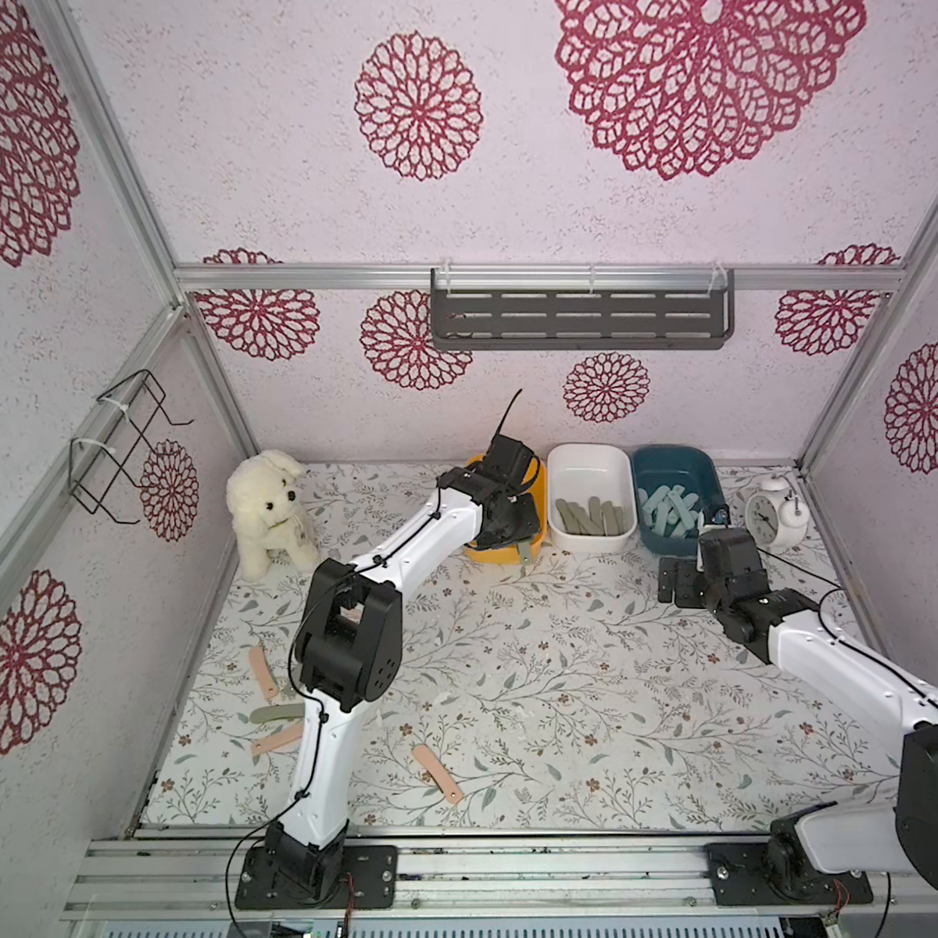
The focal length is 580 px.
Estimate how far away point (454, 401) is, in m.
1.164
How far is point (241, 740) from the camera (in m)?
0.873
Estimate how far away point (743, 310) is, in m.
1.016
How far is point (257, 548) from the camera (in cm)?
101.8
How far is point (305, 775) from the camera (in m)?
0.622
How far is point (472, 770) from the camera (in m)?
0.847
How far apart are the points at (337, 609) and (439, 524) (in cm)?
14.2
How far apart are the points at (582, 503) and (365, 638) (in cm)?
69.2
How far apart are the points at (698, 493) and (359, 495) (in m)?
0.691
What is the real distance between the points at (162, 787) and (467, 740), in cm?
43.8
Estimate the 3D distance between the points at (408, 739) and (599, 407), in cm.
72.5
